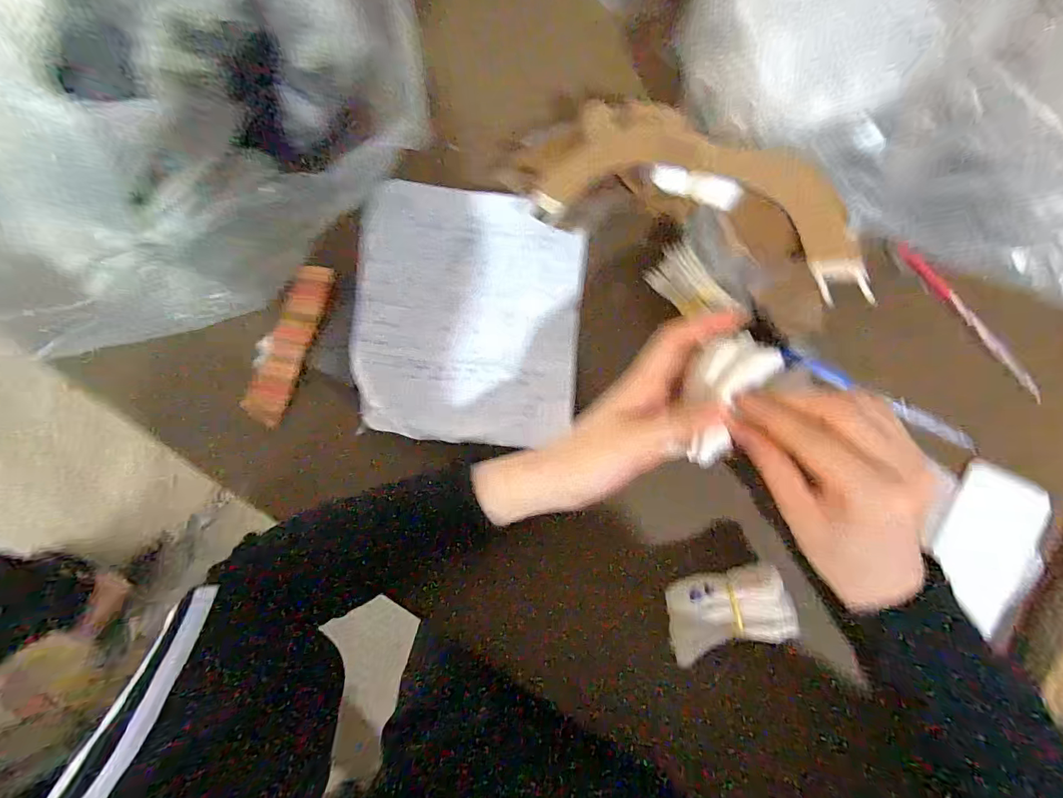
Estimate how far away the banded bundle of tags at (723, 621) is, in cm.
29.3
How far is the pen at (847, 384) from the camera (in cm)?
31.6
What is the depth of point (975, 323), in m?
0.316
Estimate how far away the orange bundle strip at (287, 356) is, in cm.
38.1
